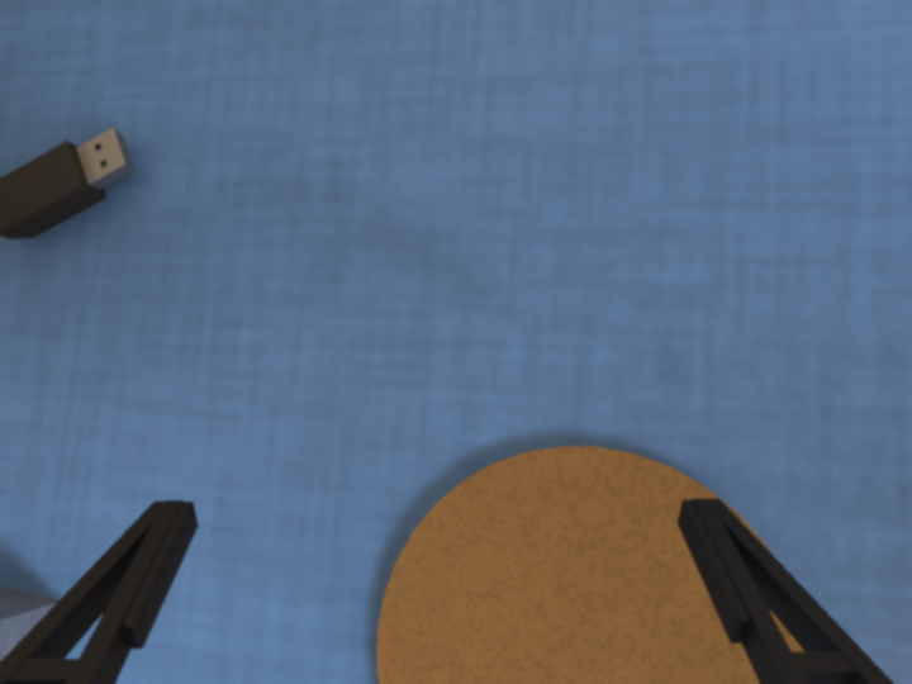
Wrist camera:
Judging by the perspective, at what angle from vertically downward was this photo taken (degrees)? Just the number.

14

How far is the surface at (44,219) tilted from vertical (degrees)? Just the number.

0

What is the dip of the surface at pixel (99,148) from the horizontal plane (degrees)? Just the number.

0

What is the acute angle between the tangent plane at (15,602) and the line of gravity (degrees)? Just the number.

0

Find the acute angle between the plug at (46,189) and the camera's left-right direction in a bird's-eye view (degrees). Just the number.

24

